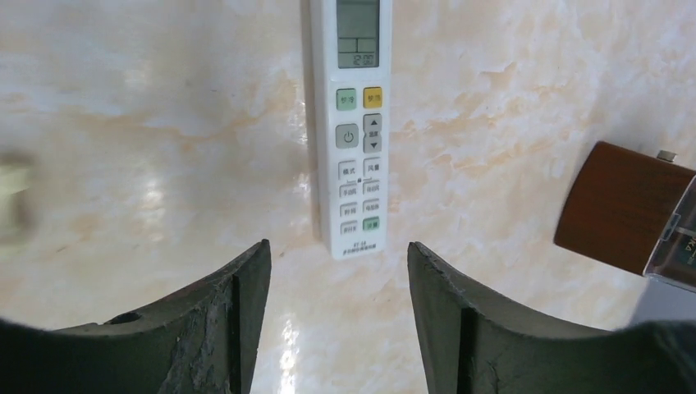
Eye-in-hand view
**How far from the tips of my gripper is the remote control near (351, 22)? (Unit: cm) Reply in plain English.**
The remote control is 10.3 cm away.

